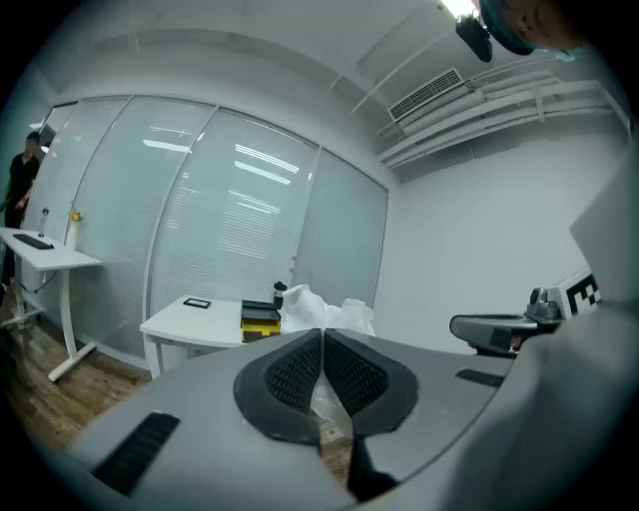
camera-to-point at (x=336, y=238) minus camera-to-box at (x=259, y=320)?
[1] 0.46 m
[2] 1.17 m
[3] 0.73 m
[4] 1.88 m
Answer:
[3]
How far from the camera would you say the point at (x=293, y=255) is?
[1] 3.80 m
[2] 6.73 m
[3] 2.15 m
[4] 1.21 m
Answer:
[4]
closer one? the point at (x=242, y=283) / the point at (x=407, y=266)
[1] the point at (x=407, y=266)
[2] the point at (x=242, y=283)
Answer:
[2]
